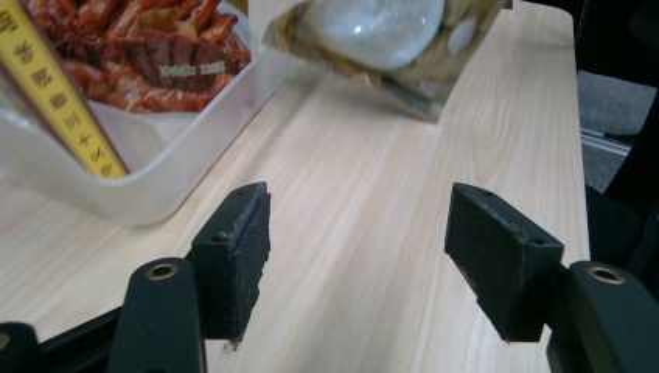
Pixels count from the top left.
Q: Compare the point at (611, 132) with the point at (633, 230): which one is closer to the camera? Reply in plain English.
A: The point at (633, 230) is the nearer one.
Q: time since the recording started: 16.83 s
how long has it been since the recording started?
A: 16.83 seconds
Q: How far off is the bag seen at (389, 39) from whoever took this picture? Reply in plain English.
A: It's about 9.2 inches away.
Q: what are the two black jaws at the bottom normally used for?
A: gripping and picking things up
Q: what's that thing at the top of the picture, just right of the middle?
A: it's a shiny brownish packet with a big white shape on it.
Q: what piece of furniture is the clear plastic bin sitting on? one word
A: table
